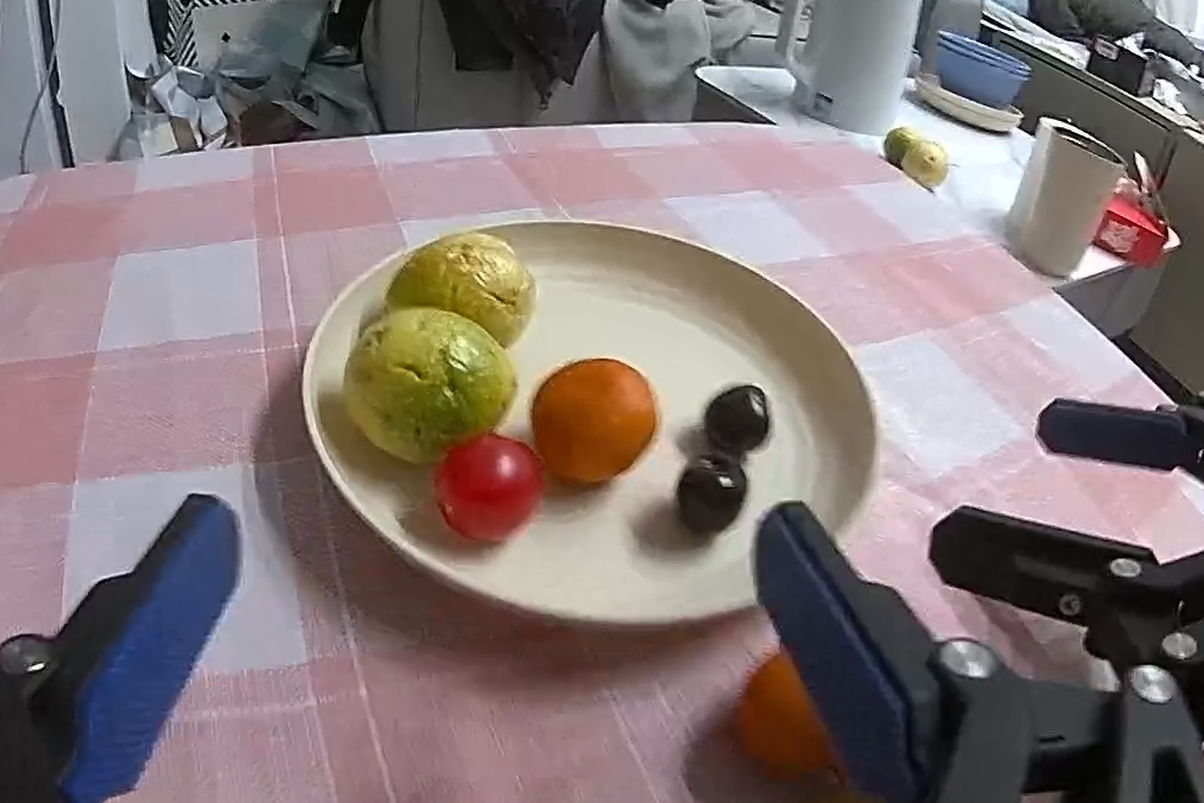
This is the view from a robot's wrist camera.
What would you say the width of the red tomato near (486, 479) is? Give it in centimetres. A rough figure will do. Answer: 3 centimetres wide.
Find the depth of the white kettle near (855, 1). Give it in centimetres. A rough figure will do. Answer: The white kettle near (855, 1) sits about 75 centimetres away.
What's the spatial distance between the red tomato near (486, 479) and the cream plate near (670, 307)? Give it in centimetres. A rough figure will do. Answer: Roughly 15 centimetres.
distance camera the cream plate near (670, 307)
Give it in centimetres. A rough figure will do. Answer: Roughly 31 centimetres from the viewpoint.
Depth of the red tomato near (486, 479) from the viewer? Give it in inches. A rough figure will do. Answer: 8 inches.
